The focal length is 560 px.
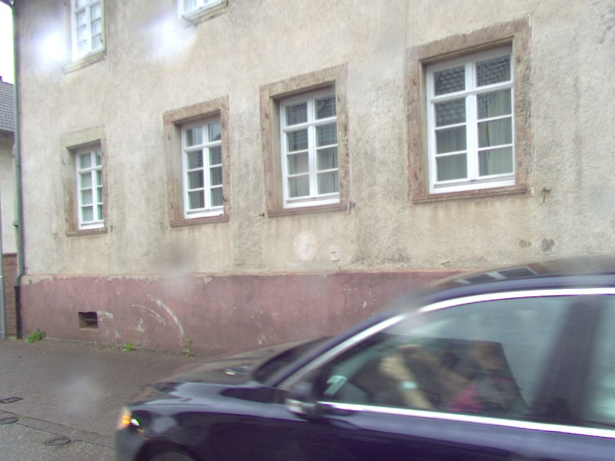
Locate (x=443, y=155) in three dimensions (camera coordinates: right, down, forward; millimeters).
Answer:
(1555, -823, 6480)

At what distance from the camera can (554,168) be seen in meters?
5.52

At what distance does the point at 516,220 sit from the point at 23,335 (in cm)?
975

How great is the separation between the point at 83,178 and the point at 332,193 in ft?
17.5

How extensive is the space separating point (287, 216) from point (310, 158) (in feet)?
3.48

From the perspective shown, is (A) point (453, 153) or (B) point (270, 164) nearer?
(A) point (453, 153)

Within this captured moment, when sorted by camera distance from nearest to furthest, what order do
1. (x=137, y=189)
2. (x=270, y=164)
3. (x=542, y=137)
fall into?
(x=542, y=137) < (x=270, y=164) < (x=137, y=189)

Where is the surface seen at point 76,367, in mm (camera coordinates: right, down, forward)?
(-3348, 1929, 8088)

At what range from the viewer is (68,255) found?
34.0 feet

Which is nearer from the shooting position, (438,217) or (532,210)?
(532,210)

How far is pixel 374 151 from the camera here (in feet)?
21.8

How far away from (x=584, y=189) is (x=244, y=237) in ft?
14.2

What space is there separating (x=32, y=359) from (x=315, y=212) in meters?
5.17

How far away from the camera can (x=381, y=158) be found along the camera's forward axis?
6622 mm

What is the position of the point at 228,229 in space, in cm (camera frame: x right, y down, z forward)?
(-112, -1, 801)

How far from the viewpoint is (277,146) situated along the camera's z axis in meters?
7.66

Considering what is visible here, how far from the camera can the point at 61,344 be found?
1027cm

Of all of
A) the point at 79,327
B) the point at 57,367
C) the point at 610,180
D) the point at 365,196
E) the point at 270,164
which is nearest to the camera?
the point at 610,180

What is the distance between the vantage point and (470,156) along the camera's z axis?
6.19 meters

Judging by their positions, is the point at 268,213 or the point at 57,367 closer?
the point at 268,213

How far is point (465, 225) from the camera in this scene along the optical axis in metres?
6.01

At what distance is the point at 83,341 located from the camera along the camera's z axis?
9.97 m

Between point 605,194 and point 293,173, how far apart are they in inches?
159
